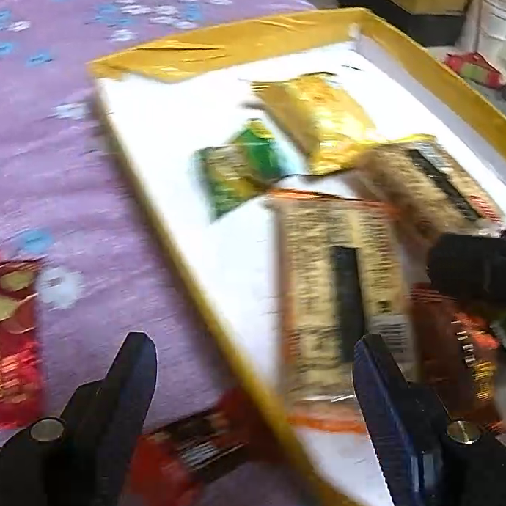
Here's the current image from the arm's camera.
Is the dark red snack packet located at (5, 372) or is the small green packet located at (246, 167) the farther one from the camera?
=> the small green packet
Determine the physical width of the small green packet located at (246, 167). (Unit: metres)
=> ~0.045 metres
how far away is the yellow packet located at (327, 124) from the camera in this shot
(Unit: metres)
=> ~0.262 metres
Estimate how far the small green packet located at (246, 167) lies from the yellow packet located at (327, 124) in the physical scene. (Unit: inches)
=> ~2.4 inches
